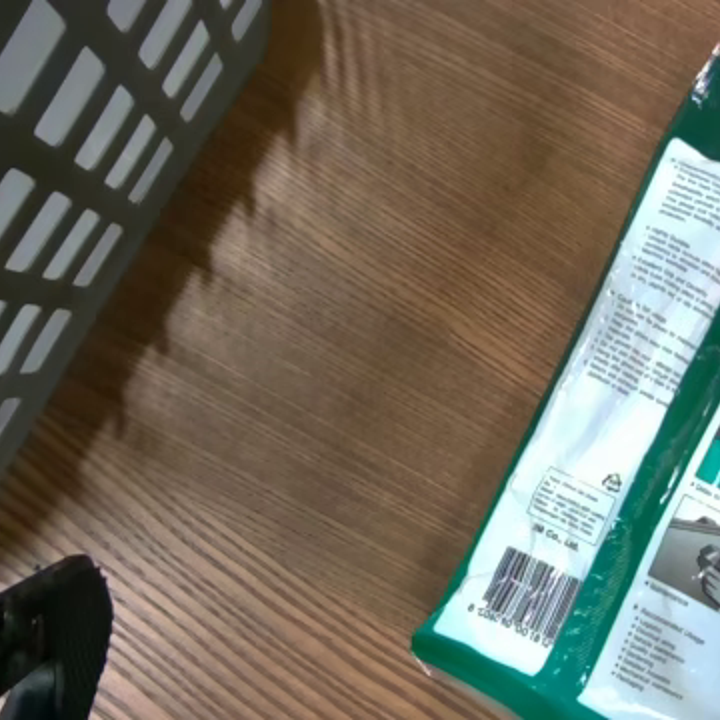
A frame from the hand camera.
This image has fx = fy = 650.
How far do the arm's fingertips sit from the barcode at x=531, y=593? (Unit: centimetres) 18.7 centimetres.
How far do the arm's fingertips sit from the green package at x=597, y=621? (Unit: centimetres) 20.0 centimetres.
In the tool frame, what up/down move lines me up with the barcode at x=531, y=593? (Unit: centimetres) 13.2 centimetres down.
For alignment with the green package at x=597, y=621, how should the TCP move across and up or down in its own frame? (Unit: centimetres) 6.1 centimetres right, 14.4 centimetres down.
